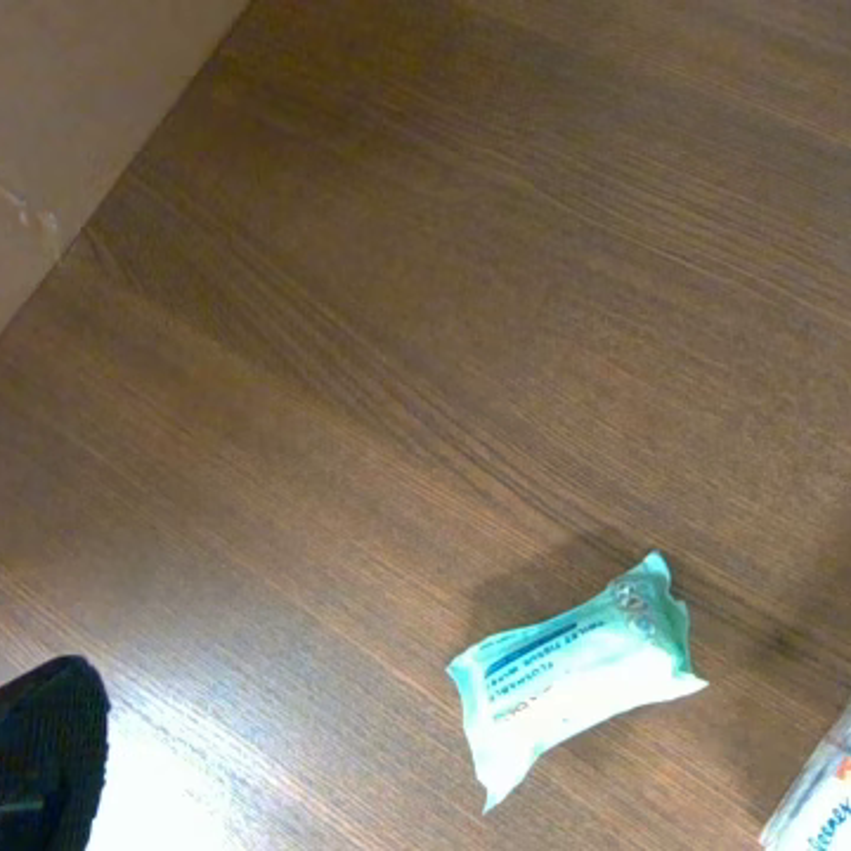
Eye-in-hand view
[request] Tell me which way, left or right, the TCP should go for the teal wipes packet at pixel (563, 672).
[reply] right
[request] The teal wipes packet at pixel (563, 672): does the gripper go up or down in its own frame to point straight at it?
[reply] down
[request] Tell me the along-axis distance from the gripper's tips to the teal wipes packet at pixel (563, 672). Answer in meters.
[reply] ~0.190 m
